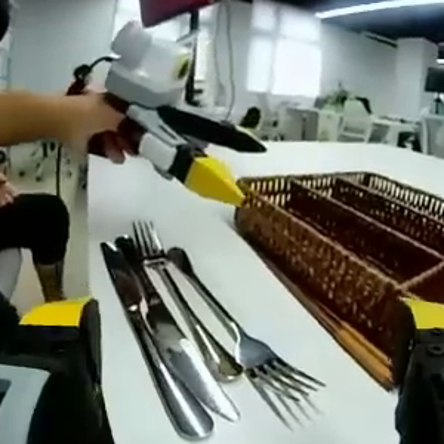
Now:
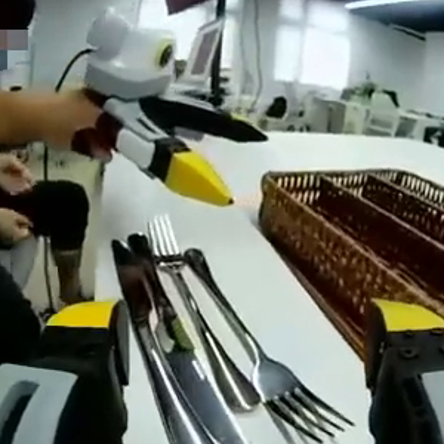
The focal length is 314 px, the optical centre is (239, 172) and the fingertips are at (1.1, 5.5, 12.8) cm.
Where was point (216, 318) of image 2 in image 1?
[200, 305]
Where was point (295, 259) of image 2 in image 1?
[269, 253]
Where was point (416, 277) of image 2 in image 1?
[382, 265]
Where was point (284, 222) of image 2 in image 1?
[259, 222]
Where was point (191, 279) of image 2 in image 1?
[176, 274]
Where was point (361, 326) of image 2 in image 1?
[331, 308]
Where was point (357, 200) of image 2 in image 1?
[325, 200]
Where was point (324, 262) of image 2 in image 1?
[295, 254]
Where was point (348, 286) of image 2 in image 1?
[317, 274]
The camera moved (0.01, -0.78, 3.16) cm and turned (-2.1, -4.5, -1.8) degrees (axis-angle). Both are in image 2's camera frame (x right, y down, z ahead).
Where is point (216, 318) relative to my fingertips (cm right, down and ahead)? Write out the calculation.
In image 1: (200, 305)
Lens distortion: too large to triangulate
Estimated depth ≈ 20.9 cm
Right of the camera ≈ -1.6 cm
Down from the camera ≈ 10.6 cm
Offset = (right, down, depth) − fingertips = (-1.6, 10.6, 20.9) − (1.1, 5.5, 12.8) = (-2.7, 5.1, 8.1) cm
Between the fingers? no
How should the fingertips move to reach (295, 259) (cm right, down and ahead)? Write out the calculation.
In image 1: (269, 253)
Lens distortion: too large to triangulate
Estimated depth ≈ 28.6 cm
Right of the camera ≈ 5.3 cm
Down from the camera ≈ 8.3 cm
Offset = (right, down, depth) − fingertips = (5.3, 8.3, 28.6) − (1.1, 5.5, 12.8) = (4.2, 2.8, 15.8) cm
Between the fingers? no
